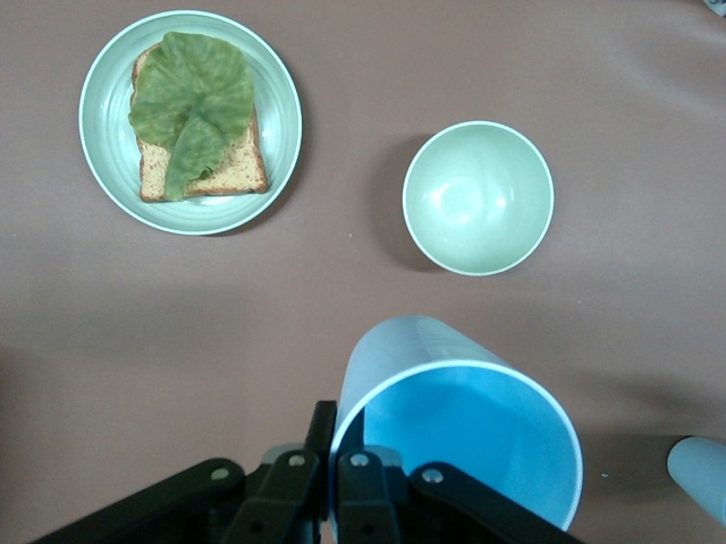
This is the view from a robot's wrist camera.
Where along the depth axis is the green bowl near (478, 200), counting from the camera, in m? 0.429 metres
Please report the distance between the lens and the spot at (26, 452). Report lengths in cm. 43.8 centimetres
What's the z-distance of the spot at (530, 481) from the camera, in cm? 15.1 centimetres
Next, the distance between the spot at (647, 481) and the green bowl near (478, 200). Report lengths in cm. 36.2 centimetres
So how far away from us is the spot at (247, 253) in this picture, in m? 0.432 metres
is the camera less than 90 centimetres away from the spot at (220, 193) yes
